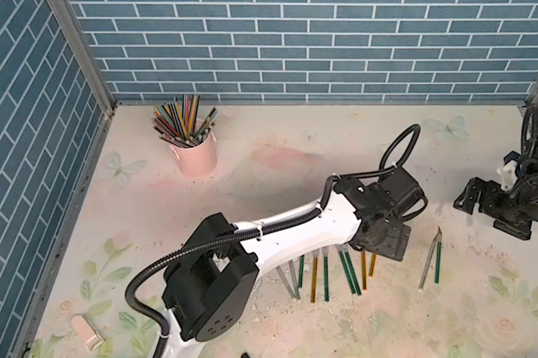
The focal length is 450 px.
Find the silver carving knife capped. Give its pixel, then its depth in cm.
(423, 277), 91.9 cm
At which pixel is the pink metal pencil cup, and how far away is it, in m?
(199, 160), 1.024 m
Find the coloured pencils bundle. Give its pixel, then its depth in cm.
(176, 120), 100.0 cm
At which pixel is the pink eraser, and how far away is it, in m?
(90, 337), 0.815 m
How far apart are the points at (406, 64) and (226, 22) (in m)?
0.473
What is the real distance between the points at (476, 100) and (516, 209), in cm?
58.4
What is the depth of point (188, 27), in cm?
108.3
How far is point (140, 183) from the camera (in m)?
1.067
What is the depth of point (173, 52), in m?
1.143
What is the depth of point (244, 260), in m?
0.498
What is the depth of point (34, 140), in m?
0.937
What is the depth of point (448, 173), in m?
1.123
